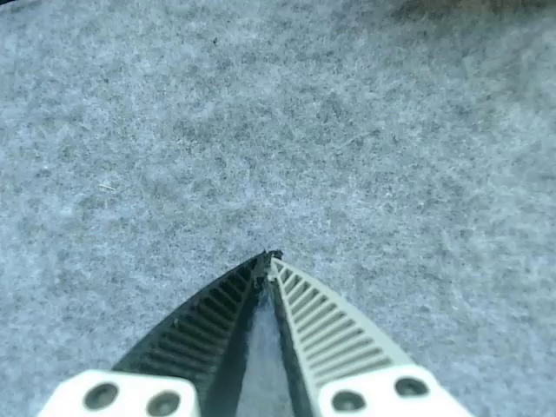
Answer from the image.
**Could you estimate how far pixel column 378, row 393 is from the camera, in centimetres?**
It's roughly 7.2 centimetres from the lens.

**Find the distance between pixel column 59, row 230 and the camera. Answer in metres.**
That's 0.143 metres.

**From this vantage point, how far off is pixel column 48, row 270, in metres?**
Its depth is about 0.143 metres.

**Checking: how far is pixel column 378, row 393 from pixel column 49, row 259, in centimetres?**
Close to 12.5 centimetres.

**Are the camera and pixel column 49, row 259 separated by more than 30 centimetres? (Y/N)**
N

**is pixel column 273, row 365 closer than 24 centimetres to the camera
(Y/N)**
Y

